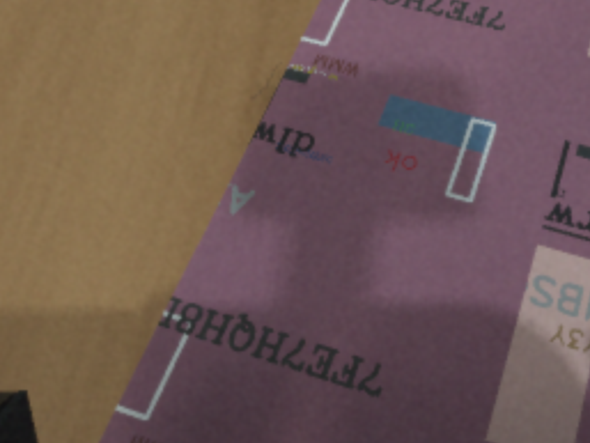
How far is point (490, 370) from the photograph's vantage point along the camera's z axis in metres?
0.116

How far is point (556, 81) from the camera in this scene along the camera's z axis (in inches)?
5.31

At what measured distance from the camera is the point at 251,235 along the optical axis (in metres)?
0.133

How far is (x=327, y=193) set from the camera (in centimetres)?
13.3

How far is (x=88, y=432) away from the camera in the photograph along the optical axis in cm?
14.6

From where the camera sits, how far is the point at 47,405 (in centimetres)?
15.0

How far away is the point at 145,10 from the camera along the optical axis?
18.5 centimetres
